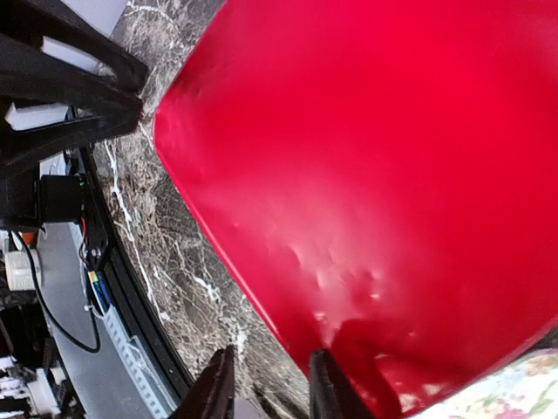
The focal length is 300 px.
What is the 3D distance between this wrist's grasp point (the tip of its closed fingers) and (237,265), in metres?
0.04

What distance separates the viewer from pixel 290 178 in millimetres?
103

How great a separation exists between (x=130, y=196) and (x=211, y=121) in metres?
0.20

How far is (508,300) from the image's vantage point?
2.47 inches

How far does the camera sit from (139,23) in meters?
0.29

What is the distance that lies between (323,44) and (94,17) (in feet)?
1.41

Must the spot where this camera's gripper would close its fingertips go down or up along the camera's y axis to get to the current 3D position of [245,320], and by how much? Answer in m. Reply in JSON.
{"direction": "down", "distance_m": 0.025}

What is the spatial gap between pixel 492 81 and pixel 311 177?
66mm

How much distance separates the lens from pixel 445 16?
7.0 cm

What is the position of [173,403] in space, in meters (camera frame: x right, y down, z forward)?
(-0.102, 0.202, 0.256)

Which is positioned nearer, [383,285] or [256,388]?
[383,285]

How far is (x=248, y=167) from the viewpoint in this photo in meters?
0.11

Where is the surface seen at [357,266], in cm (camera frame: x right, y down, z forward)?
(2.7, 1.8, 9.0)

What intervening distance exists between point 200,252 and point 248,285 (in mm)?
118

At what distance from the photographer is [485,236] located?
68 millimetres

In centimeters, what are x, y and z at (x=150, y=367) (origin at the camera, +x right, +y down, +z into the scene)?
(-13.1, 17.1, 27.6)

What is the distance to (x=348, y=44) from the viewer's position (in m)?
0.09

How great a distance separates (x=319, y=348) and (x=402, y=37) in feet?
0.36

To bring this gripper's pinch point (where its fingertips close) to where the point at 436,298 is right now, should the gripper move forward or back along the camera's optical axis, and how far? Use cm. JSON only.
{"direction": "back", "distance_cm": 1.8}

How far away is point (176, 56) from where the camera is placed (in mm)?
244

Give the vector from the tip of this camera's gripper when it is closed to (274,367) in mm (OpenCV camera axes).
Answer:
(2, 55, 92)

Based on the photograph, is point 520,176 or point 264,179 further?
point 264,179

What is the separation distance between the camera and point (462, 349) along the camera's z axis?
0.07 metres

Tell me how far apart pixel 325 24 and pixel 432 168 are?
64 mm

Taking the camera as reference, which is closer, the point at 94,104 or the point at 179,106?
the point at 94,104

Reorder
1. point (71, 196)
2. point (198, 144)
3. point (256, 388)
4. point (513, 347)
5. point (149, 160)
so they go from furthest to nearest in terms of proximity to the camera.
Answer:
point (71, 196)
point (149, 160)
point (256, 388)
point (198, 144)
point (513, 347)

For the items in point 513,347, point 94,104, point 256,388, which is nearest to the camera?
point 513,347
